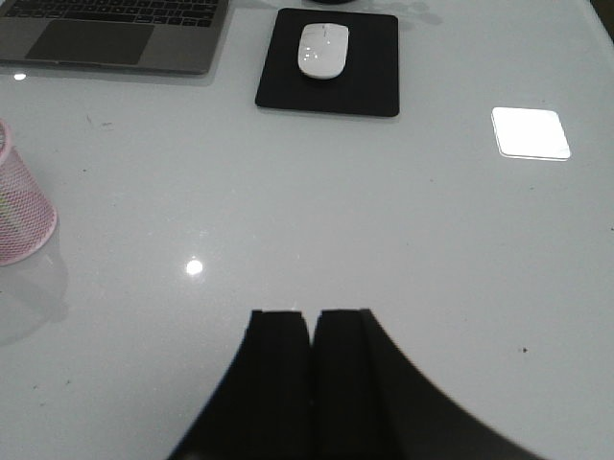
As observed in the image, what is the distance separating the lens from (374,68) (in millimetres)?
578

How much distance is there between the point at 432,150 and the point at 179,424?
0.351 metres

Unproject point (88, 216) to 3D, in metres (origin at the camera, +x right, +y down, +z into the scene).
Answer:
(-0.200, -0.003, 0.442)

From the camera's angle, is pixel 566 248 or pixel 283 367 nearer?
pixel 283 367

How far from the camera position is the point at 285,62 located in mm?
584

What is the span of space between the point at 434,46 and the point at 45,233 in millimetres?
498

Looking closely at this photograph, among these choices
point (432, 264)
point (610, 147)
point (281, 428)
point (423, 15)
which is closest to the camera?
point (281, 428)

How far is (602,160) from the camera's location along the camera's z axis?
493 millimetres

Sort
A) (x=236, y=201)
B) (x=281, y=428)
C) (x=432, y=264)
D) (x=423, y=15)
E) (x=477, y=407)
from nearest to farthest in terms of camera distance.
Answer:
(x=281, y=428)
(x=477, y=407)
(x=432, y=264)
(x=236, y=201)
(x=423, y=15)

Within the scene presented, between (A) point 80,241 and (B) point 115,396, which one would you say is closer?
(B) point 115,396

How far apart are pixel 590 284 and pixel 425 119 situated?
23.4cm

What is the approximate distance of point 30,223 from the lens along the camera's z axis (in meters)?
0.404

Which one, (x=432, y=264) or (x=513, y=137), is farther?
(x=513, y=137)

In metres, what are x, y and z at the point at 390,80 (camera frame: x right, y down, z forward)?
(0.104, -0.166, 0.566)

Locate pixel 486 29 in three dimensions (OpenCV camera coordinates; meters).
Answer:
(0.244, -0.253, 0.636)

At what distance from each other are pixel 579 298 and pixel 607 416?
95 millimetres

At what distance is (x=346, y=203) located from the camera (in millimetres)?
455

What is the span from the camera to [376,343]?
0.098 m

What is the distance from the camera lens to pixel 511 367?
36.1cm

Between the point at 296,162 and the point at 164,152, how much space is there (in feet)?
0.454

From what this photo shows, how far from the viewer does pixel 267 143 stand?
503mm

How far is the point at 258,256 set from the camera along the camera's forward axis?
1.369ft

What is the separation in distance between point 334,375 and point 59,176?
458 millimetres
